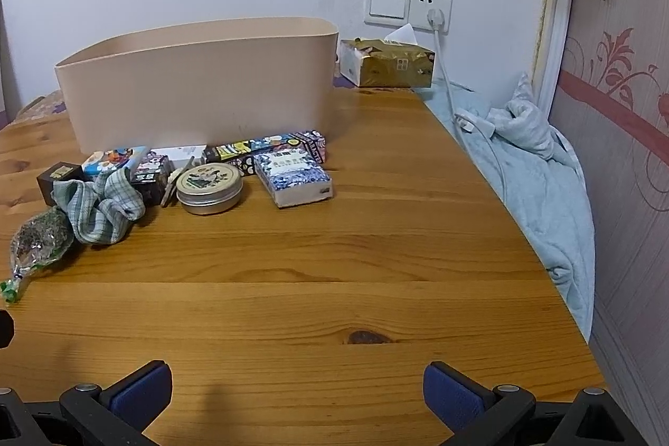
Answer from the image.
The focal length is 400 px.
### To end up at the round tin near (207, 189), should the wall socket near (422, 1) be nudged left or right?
left

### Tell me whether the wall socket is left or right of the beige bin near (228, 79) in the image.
right

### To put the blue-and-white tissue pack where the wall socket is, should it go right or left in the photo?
right

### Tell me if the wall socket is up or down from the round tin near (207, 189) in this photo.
up

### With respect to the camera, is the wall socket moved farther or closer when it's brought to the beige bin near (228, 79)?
closer

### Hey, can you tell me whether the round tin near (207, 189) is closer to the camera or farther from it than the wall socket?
closer

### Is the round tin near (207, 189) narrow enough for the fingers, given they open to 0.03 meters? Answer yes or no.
No

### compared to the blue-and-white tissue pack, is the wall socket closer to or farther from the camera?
farther

